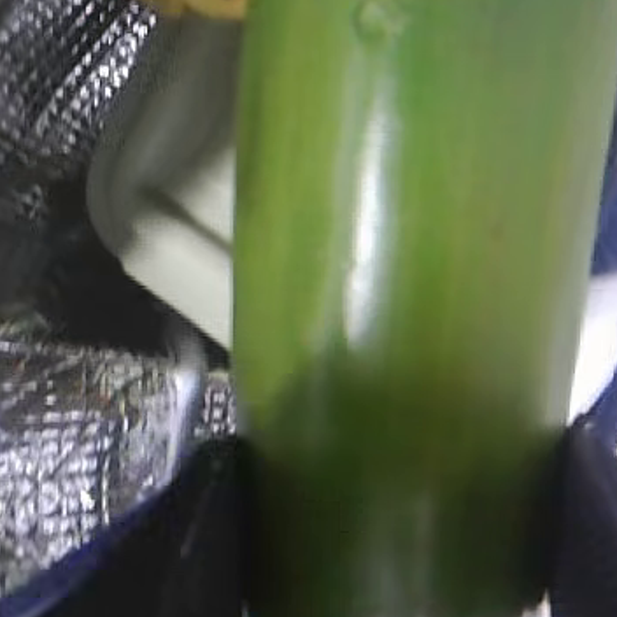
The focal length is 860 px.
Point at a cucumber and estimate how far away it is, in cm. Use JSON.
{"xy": [414, 276], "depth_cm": 9.6}
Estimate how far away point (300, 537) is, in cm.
10.7
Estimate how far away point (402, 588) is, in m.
0.106
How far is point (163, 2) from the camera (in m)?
0.198
